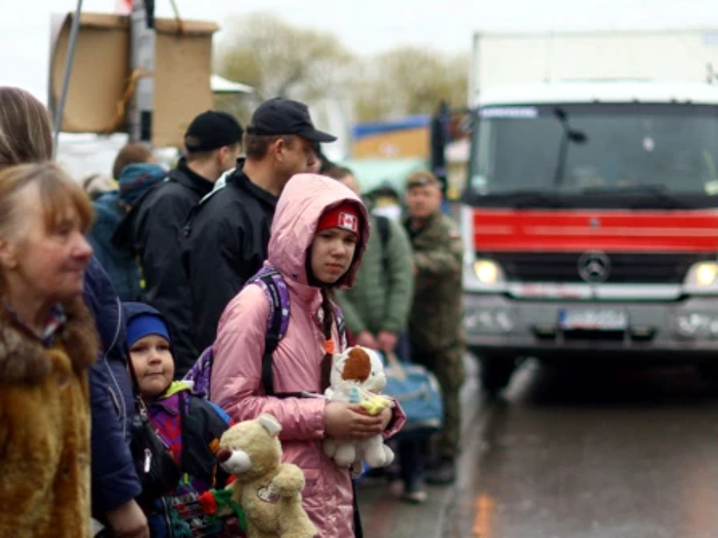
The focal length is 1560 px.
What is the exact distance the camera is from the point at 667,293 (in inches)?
528

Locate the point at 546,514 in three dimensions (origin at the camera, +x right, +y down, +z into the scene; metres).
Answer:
(1.15, 1.50, 9.48)

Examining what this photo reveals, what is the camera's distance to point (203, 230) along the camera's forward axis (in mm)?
5261

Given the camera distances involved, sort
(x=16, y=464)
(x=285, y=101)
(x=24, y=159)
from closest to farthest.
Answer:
(x=16, y=464), (x=24, y=159), (x=285, y=101)

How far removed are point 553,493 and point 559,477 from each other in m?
0.54

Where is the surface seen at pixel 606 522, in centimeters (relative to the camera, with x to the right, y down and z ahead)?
(147, 151, 920)

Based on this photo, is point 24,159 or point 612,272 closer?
point 24,159

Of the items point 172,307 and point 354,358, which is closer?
point 354,358

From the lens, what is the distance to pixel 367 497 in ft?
32.2

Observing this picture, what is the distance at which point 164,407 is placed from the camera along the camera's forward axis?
4.33 metres

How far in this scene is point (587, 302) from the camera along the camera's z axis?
13.5 m

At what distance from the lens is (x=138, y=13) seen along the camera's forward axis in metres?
8.84

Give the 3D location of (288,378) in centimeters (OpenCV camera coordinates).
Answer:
(-20, 31, 447)

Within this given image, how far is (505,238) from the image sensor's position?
13.7 m

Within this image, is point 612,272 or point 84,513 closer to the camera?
point 84,513

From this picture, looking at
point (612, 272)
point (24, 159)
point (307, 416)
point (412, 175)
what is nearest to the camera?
point (24, 159)

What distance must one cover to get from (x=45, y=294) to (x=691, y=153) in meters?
11.3

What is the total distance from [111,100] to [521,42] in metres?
6.81

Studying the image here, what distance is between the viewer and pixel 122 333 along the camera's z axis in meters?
3.70

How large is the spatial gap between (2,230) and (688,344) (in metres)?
11.1

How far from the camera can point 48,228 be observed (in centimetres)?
289

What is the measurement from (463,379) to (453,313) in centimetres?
50

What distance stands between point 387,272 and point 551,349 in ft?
16.0
